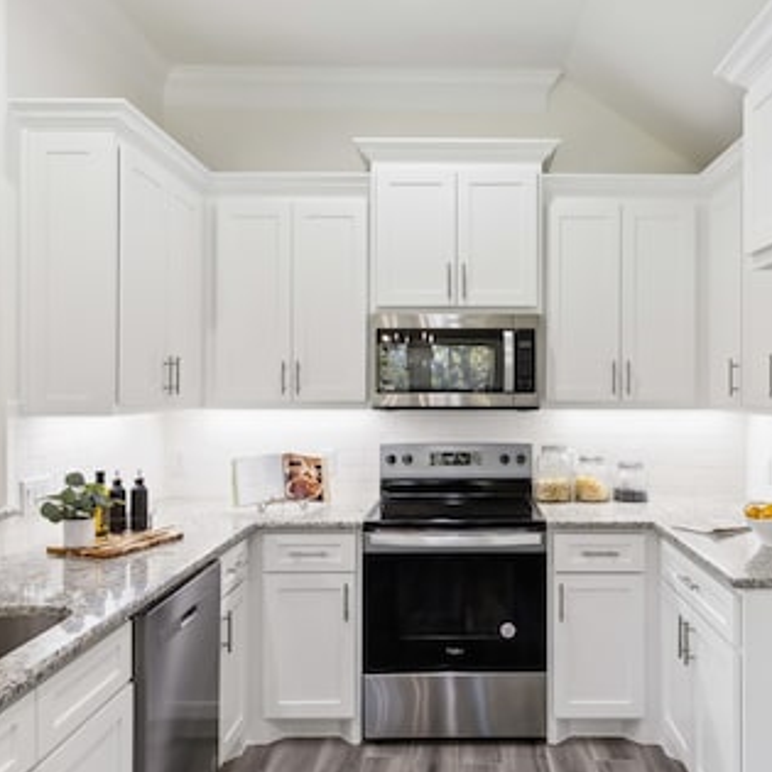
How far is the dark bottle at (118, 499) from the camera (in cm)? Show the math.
Endpoints: (118, 472), (117, 534)
True size ≈ 22.7 cm
Apparent size = √((118 − 117)² + (534 − 472)²) = 62 px
Focal length ≈ 780 px
Depth = focal length × true size ÷ apparent size = 780 × 22.7 ÷ 62 = 285.6 cm
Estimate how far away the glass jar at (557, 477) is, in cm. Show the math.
Endpoints: (554, 445), (554, 502)
True size ≈ 26.8 cm
Apparent size = 502 − 445 = 57 px
Depth = focal length × true size ÷ apparent size = 780 × 26.8 ÷ 57 = 366.7 cm
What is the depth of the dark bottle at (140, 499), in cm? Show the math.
Endpoints: (138, 474), (139, 532)
True size ≈ 21.3 cm
Apparent size = √((139 − 138)² + (532 − 474)²) = 58 px
Depth = focal length × true size ÷ apparent size = 780 × 21.3 ÷ 58 = 286.4 cm
